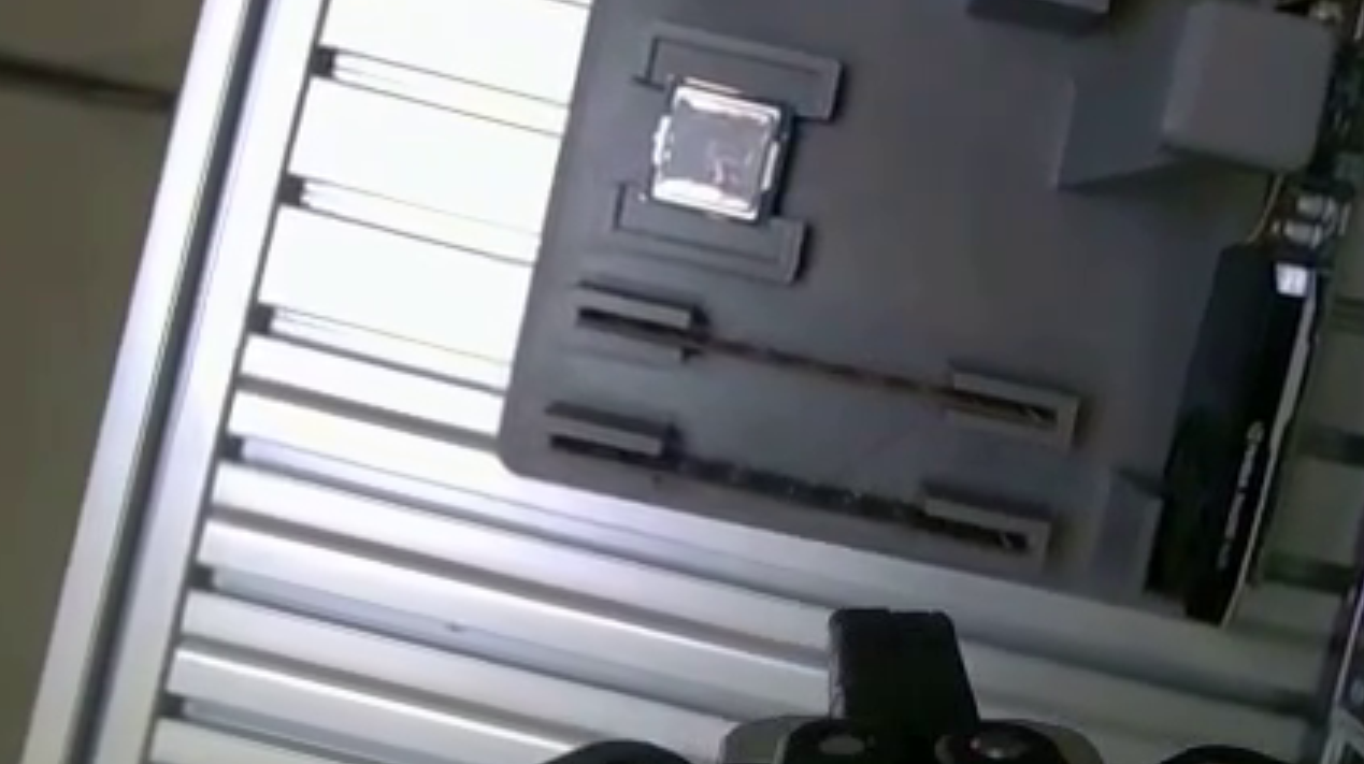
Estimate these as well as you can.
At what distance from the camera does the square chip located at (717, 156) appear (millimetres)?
The square chip located at (717, 156) sits about 358 mm away.
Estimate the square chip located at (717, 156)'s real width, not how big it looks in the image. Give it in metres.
The square chip located at (717, 156): about 0.036 m.
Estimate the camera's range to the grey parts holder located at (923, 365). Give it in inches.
Its depth is about 14.6 in.
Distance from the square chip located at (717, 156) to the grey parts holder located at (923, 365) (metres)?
Best guess: 0.085 m.
